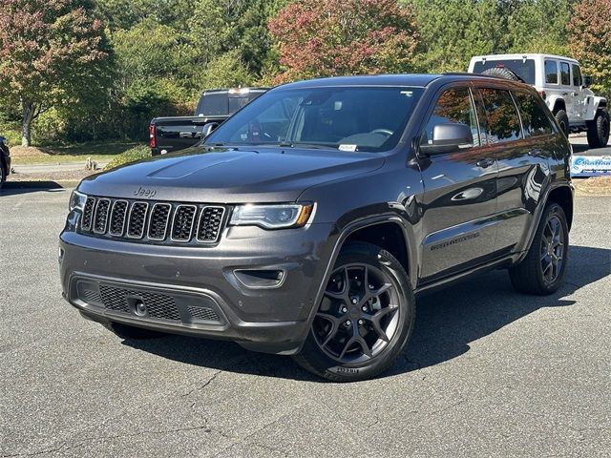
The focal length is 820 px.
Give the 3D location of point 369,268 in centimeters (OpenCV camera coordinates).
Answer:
(37, 23, 469)

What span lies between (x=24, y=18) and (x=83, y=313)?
31332mm

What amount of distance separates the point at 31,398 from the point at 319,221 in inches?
71.9

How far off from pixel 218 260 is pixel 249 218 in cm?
27

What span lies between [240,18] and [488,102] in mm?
47104

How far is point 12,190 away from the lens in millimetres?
16250

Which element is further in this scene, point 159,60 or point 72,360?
point 159,60

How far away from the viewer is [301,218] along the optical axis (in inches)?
169

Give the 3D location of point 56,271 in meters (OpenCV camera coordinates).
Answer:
(-2.40, 0.41, 7.89)

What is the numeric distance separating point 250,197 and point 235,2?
51.5m

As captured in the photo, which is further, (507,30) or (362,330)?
(507,30)

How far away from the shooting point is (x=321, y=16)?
103ft

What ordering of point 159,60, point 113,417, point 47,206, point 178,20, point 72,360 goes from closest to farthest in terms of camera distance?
point 113,417
point 72,360
point 47,206
point 159,60
point 178,20

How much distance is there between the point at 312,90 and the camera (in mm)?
6074

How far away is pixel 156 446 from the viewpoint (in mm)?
3799

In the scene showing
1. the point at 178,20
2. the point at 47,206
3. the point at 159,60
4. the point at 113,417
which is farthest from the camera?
the point at 178,20

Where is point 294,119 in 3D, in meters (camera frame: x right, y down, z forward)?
(-0.08, -0.78, 5.83)

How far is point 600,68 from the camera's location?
142ft

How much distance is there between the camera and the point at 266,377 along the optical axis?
15.6 ft

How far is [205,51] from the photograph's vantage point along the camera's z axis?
2047 inches

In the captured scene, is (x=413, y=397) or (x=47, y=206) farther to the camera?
(x=47, y=206)

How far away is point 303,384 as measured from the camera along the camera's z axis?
4.65 metres

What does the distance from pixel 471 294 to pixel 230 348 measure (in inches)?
99.9
